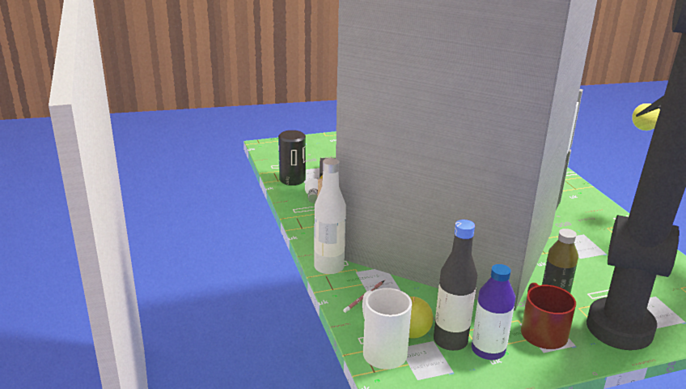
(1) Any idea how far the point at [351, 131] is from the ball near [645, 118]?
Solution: approx 0.63 meters
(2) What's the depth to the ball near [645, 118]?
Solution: The depth is 1.43 meters.
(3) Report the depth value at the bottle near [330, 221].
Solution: The depth is 1.30 meters.
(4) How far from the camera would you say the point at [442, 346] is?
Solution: I'd estimate 1.18 meters.
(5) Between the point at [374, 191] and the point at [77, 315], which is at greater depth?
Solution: That's the point at [77, 315].
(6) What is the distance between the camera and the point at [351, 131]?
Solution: Depth: 1.27 meters.
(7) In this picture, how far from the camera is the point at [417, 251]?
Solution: Close to 1.31 meters.
